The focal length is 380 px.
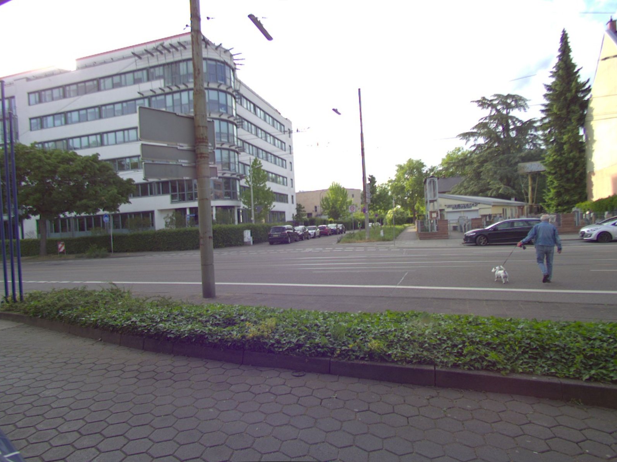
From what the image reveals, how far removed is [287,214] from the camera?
69564 mm

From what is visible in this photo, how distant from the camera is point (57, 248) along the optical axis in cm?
3543

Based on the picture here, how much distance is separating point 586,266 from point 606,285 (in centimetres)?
314

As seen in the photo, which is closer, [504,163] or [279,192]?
[279,192]

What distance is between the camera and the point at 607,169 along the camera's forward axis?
114 feet

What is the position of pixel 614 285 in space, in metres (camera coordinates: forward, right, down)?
(9.37, 7.07, 1.21)

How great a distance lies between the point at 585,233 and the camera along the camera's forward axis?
75.3ft

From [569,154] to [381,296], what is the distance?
39446 mm

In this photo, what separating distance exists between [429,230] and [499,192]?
51307mm

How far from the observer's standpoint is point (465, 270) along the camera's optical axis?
12652mm

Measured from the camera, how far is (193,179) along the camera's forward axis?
926cm

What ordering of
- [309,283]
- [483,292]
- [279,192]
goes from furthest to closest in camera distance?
1. [279,192]
2. [309,283]
3. [483,292]

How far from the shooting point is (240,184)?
50.7 m

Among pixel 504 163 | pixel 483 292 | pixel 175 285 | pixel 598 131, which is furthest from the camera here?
pixel 504 163

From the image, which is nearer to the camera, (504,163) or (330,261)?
(330,261)

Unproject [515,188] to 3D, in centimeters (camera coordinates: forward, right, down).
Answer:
(7301, 3778, -752)

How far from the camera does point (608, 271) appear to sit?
438 inches

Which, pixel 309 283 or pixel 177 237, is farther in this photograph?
pixel 177 237

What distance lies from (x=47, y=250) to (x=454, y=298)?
39.1 m

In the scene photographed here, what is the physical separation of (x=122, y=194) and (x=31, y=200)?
6.65 m

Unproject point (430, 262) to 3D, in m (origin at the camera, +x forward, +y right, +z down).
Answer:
(15.30, 4.71, 1.19)

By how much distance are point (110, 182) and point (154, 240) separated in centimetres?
586

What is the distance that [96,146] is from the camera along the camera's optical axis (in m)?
43.6
